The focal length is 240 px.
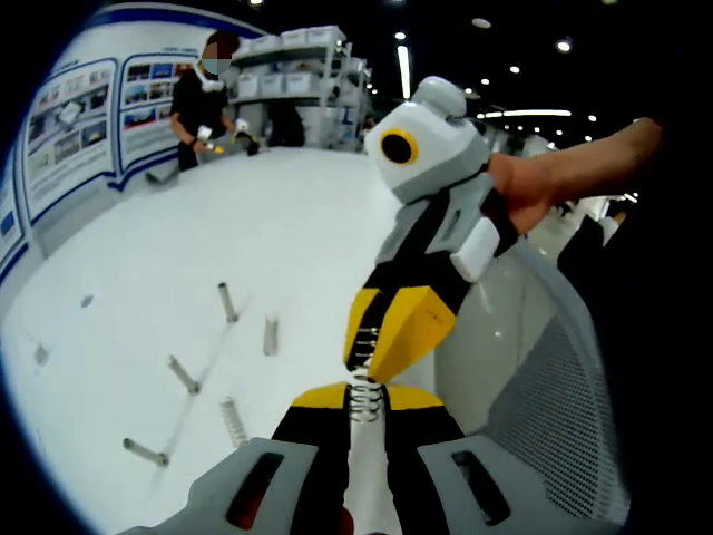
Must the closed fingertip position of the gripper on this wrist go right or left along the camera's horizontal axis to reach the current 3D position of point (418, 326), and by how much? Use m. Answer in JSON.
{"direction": "right", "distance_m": 0.022}

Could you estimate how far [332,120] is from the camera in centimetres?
248.9

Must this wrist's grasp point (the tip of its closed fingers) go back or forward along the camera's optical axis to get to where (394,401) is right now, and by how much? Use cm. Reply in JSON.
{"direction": "back", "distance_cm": 2.8}

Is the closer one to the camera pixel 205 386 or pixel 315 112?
pixel 205 386

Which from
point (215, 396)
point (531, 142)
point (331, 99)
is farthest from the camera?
point (531, 142)

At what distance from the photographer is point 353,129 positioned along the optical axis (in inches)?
119.49

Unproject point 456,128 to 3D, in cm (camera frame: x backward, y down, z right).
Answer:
(-12.3, -9.3, 6.1)

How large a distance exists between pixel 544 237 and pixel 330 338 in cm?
421.8

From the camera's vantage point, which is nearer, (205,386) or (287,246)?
(205,386)

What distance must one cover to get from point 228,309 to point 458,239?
265 millimetres

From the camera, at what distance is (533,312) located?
0.220 m

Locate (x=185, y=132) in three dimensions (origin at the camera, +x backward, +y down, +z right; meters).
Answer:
(-0.864, -0.780, -0.967)

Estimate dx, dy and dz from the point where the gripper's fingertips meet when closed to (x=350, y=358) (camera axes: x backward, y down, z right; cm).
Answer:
(-0.3, -1.4, -0.9)

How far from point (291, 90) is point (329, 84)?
49.7cm

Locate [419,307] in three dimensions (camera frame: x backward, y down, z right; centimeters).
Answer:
(-10.0, 1.5, 2.6)

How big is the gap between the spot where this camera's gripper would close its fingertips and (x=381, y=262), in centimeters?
7.7

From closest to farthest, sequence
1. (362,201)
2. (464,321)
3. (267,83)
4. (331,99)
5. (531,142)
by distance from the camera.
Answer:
(464,321), (362,201), (267,83), (331,99), (531,142)

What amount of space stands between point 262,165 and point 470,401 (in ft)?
3.908

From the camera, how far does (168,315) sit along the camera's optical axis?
0.826 feet

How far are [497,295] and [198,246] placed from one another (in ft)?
1.735

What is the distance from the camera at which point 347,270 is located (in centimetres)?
39.4

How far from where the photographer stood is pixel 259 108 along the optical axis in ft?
8.279

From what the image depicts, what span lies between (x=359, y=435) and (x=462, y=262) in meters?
0.185

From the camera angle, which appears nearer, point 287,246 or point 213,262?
point 213,262

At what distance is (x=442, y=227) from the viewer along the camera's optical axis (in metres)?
0.127

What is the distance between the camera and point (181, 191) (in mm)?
663

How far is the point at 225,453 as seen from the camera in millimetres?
144
